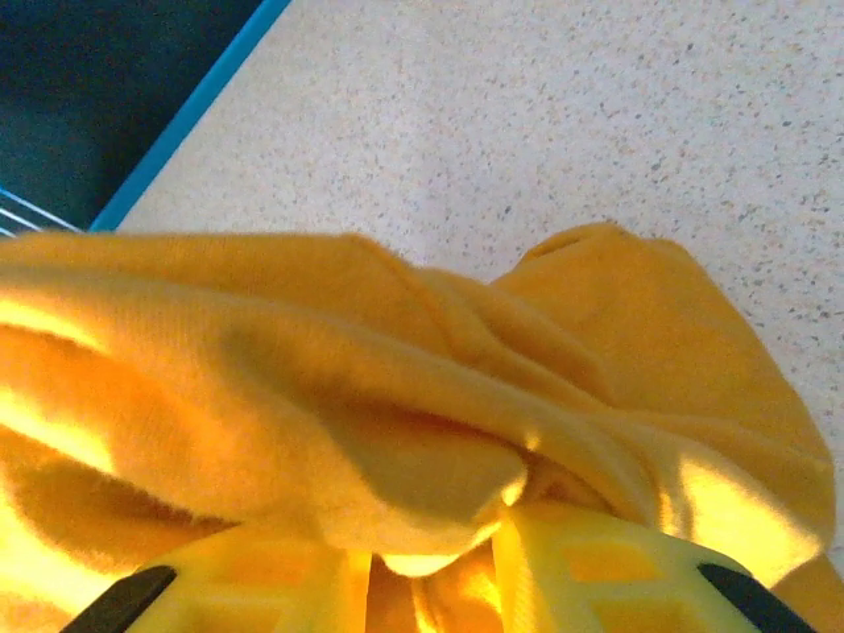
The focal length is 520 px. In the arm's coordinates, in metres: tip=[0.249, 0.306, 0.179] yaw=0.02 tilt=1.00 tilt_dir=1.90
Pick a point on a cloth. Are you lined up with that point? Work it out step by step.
Cloth: pixel (332, 392)
Spot straight below the gripper: (431, 513)
Offset right in the picture: about -0.004 m
Offset up in the picture: about 0.015 m
Picture right, in the arm's axes = (cos(yaw), sin(yaw)) = (cos(0.02), sin(0.02)) = (1.000, 0.020)
Picture up, in the arm's axes = (-sin(yaw), cos(yaw)) = (-0.020, 1.000)
Move = offset right * picture right + offset up * picture up = -0.004 * (1.000, 0.020) + 0.015 * (-0.020, 1.000) = (-0.004, 0.015) m
Goal = tip + move = (0.249, 0.306) + (-0.004, 0.015) = (0.245, 0.321) m
Length of the move = sqrt((-0.004)^2 + 0.015^2) = 0.016 m
Lined up (within 0.02 m)? 0.016 < 0.02, so yes
